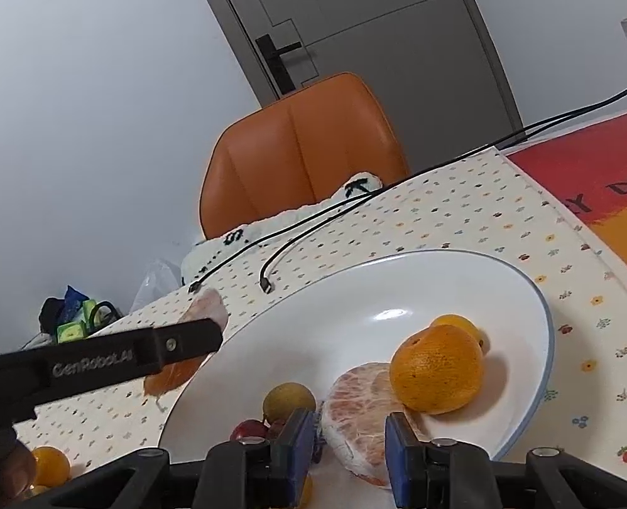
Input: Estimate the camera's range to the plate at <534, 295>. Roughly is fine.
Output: About 0.19 metres.
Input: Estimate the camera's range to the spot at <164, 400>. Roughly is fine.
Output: About 0.35 metres.
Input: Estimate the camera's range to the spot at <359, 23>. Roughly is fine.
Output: About 1.55 metres.
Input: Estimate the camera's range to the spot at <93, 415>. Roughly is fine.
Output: About 0.39 metres.
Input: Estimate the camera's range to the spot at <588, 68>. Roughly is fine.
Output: About 0.97 metres.
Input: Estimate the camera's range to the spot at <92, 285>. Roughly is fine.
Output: About 1.95 metres.
